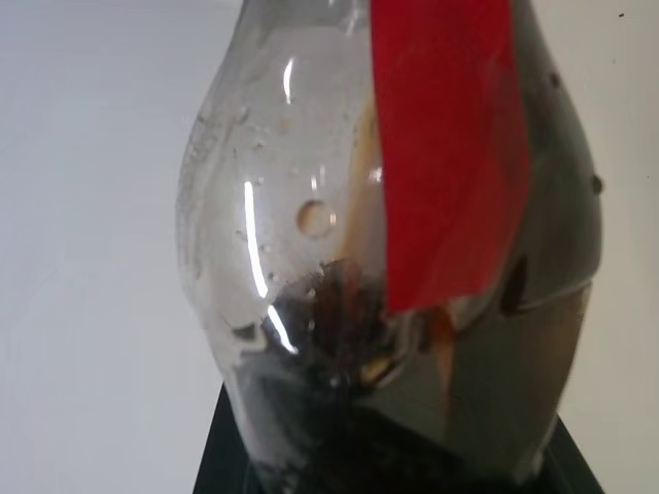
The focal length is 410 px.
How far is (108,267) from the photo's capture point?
31.1cm

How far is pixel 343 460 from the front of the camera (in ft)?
0.20

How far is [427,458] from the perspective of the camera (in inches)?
2.37

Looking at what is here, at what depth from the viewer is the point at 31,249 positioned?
312 millimetres

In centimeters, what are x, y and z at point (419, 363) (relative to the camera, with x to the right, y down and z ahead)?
(2.1, 2.7, 9.4)

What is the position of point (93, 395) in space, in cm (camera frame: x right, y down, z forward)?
(-17.9, 11.1, 30.6)

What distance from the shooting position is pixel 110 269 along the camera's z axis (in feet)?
1.02

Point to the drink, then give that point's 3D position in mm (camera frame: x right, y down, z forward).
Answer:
[340,413], at (2, 27, 66)

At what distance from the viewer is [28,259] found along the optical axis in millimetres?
311

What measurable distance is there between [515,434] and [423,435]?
0.02 m

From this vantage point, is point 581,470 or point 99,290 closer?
point 581,470

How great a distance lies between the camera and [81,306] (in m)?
0.31

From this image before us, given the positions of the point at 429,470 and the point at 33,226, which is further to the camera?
the point at 33,226

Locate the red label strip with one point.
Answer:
(447, 143)

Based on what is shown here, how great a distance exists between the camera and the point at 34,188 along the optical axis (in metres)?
0.32

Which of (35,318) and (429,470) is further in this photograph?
(35,318)

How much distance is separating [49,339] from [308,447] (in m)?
0.32
